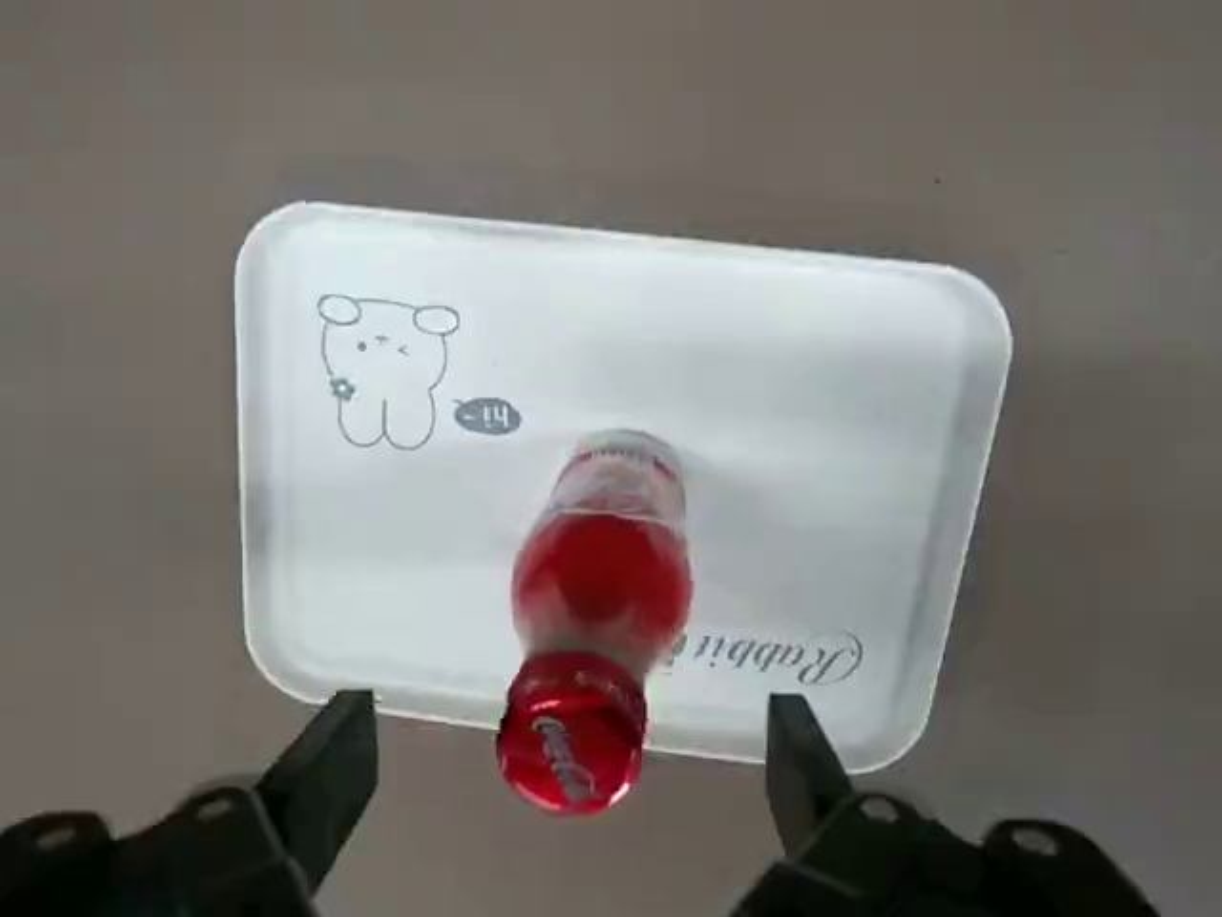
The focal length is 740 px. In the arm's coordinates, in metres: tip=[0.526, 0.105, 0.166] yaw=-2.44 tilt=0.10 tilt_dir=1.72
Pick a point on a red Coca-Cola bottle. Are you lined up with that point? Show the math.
Red Coca-Cola bottle: pixel (583, 612)
Spot straight below the gripper: (575, 709)
Offset right in the image ≈ 0.000 m
Offset up in the image ≈ 0.016 m
Image right, in the arm's axes = (cos(yaw), sin(yaw)) = (cos(-2.44), sin(-2.44)) = (-0.764, -0.645)
Image up, in the arm's axes = (-sin(yaw), cos(yaw)) = (0.645, -0.764)
Move = offset right · image right + offset up · image up = 0.000 · (-0.764, -0.645) + 0.016 · (0.645, -0.764) = (0.010, -0.012) m
Target = tip + move = (0.526, 0.105) + (0.010, -0.012) = (0.536, 0.093) m
Distance to move = √(0.010² + (-0.012)²) = 0.016 m
Lined up (within 0.02 m)? 0.016 < 0.02, so yes
